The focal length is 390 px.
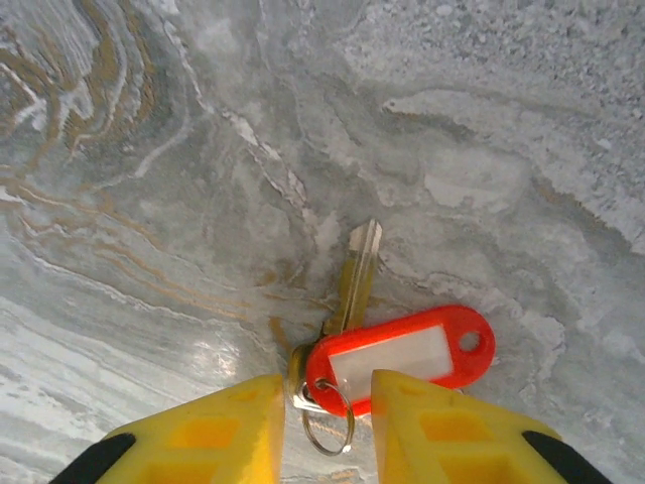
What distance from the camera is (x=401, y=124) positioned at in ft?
0.304

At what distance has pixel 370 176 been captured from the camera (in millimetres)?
95

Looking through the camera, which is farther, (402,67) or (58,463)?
(58,463)

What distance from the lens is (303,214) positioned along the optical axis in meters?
0.097

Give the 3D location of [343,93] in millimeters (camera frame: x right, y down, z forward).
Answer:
(5, -35, 92)

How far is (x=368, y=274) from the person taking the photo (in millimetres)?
99

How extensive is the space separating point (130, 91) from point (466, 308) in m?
0.098

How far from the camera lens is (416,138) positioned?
9.3cm

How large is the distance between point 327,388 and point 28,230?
88 millimetres

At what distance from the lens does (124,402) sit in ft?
0.358

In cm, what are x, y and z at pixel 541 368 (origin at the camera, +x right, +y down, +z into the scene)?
(5.6, 3.3, 10.1)

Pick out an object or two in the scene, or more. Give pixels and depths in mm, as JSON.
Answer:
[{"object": "red tag", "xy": [404, 355], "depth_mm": 99}]

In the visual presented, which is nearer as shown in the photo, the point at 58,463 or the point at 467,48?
the point at 467,48

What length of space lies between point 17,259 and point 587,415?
15.6cm

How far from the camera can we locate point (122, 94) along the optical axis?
0.095 meters

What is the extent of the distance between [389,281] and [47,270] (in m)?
0.090

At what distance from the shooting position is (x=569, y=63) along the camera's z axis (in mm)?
88
